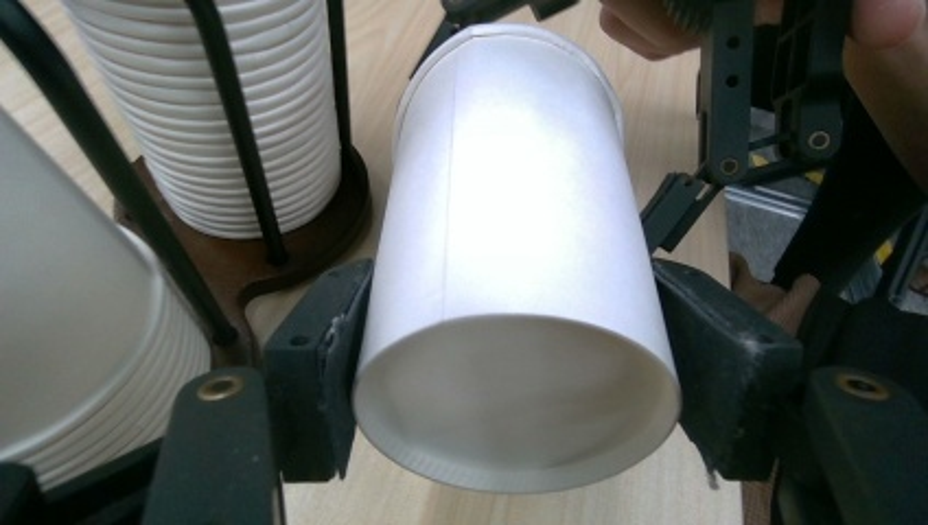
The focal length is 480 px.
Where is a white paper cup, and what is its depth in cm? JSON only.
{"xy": [517, 388], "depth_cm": 7.3}
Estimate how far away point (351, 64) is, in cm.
30.1
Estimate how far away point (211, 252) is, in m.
0.191
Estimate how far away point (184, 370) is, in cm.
14.4
